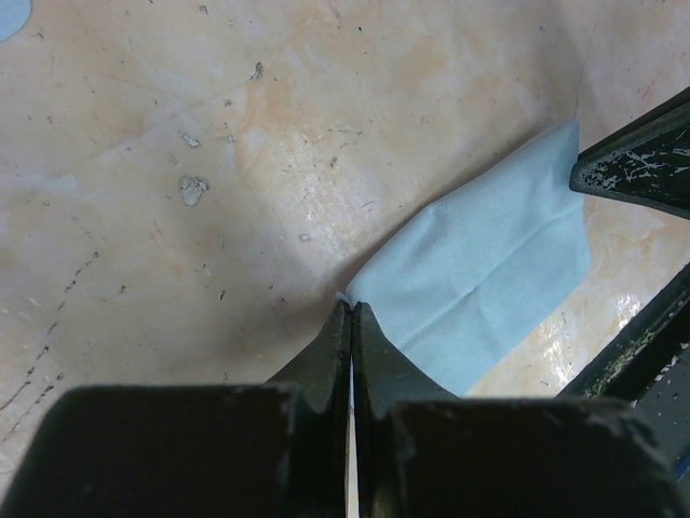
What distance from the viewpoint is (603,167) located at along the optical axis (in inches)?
6.41

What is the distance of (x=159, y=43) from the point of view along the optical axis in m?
0.124

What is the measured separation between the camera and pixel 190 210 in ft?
0.428

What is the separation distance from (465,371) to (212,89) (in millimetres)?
143

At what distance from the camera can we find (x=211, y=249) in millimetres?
134

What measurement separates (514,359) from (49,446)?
19.0 centimetres

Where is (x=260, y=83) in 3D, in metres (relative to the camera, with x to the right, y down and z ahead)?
(-0.027, -0.057, 0.136)

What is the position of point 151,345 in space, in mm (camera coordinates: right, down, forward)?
(-59, 27, 129)

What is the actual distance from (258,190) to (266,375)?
62mm

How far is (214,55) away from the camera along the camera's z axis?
0.426 feet

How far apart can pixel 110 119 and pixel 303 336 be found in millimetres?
90

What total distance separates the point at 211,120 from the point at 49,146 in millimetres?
44

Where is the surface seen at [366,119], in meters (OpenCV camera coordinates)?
(0.008, -0.050, 0.152)

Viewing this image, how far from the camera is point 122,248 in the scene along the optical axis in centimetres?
12.4

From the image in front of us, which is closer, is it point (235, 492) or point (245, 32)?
point (235, 492)

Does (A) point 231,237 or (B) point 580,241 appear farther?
(B) point 580,241

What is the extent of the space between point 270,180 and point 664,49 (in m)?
0.225

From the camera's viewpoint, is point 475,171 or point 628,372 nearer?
point 475,171

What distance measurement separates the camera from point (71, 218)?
11.8 centimetres

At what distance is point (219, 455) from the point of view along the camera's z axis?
0.031m

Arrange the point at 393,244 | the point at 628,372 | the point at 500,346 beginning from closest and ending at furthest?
the point at 393,244, the point at 500,346, the point at 628,372

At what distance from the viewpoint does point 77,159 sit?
117 millimetres

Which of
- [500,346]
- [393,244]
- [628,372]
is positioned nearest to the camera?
[393,244]
